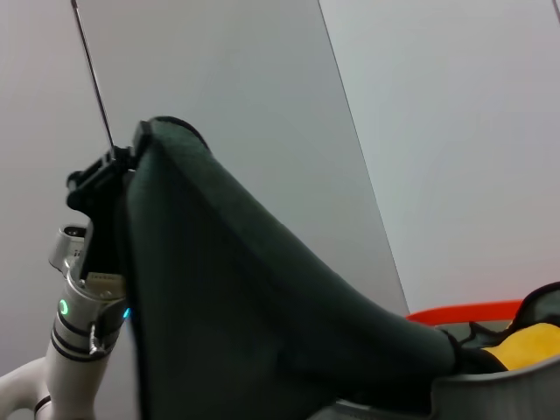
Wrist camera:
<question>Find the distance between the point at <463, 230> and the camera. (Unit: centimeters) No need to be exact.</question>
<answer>78 centimeters</answer>
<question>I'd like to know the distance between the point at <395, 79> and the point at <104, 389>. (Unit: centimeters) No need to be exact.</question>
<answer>64 centimeters</answer>
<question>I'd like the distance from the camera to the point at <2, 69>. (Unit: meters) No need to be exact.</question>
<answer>0.79 meters</answer>
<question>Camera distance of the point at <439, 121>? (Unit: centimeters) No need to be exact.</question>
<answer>79 centimeters</answer>
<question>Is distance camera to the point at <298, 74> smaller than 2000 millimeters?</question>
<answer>Yep</answer>
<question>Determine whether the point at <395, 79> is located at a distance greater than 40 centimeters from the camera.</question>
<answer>Yep</answer>
